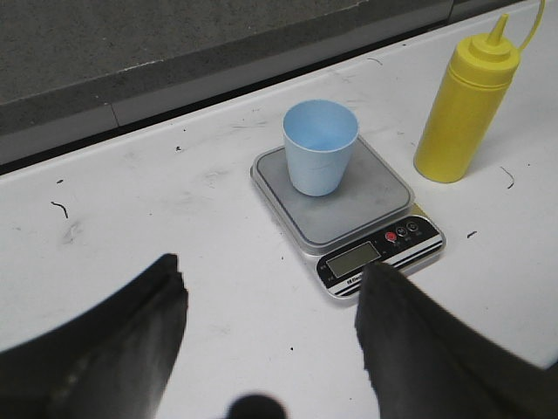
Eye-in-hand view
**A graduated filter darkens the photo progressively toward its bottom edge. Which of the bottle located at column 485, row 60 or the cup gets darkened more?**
the cup

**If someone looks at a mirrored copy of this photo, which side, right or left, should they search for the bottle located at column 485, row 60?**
left

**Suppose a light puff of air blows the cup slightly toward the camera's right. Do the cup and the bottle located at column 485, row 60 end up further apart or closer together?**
closer together

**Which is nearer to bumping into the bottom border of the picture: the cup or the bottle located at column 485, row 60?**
the cup

